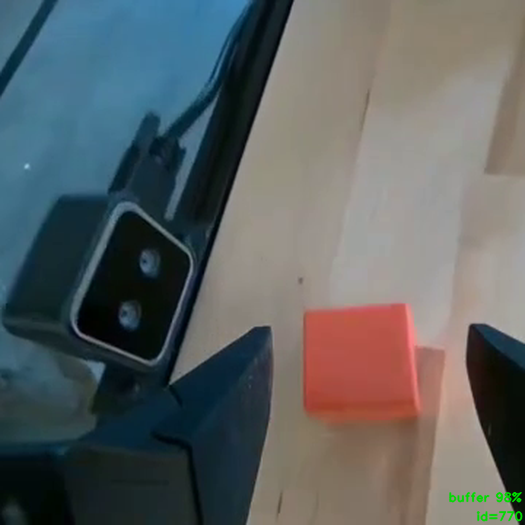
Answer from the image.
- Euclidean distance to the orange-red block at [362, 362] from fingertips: 2 centimetres
